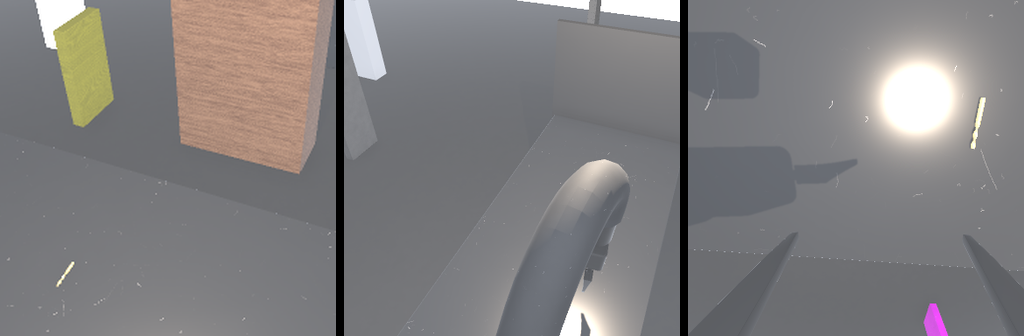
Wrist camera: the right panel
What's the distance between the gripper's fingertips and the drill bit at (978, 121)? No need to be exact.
Close to 20cm.
